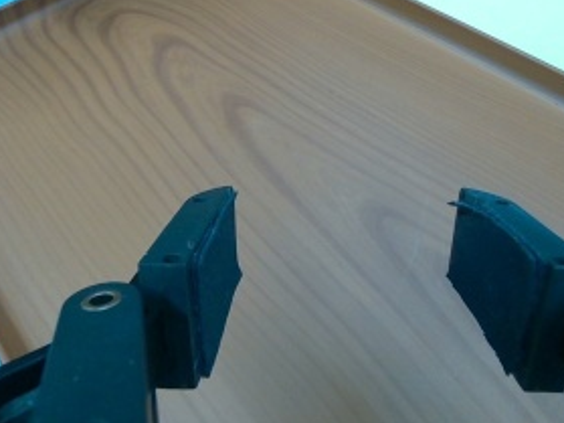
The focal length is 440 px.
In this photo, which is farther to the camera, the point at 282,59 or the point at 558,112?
the point at 282,59

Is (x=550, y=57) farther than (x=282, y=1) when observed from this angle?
No

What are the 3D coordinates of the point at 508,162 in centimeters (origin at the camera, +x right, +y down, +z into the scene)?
(10.3, -2.2, 19.4)

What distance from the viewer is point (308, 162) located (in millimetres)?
207

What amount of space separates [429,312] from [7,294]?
0.17 metres

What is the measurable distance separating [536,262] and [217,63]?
0.22m

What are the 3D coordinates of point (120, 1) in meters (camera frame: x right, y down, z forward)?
(-0.108, -0.141, 0.297)

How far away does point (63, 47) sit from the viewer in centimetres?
27.5

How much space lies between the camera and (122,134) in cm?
23.0

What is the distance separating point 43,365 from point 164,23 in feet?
0.84

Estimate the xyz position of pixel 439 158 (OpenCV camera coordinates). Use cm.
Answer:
(7.3, -2.4, 19.9)

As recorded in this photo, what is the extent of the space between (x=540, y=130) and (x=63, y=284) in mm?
224

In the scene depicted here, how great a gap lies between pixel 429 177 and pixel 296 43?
0.12 meters

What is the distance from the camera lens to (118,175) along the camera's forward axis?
0.21 m

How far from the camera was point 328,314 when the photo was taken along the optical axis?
0.17 m

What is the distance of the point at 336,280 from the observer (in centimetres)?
17.3

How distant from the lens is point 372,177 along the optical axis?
19.8 cm

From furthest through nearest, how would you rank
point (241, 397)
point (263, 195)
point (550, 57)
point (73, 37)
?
point (73, 37)
point (550, 57)
point (263, 195)
point (241, 397)

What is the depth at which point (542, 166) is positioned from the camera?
0.625 ft

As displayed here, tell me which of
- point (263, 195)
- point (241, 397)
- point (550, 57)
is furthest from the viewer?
point (550, 57)

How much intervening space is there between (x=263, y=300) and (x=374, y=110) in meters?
0.11

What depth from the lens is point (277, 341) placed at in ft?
0.54

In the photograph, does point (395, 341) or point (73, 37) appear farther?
point (73, 37)
